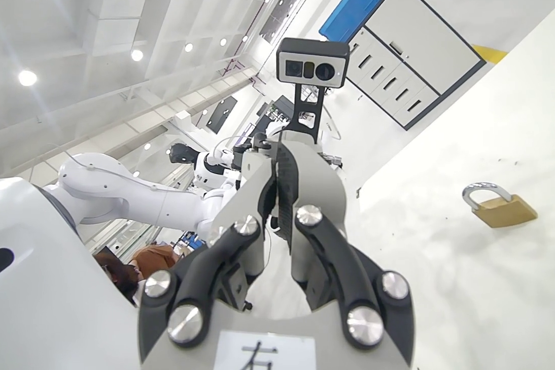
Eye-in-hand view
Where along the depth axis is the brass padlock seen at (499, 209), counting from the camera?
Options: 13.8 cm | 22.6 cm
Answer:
22.6 cm
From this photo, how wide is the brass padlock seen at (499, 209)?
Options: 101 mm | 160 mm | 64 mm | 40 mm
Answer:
64 mm
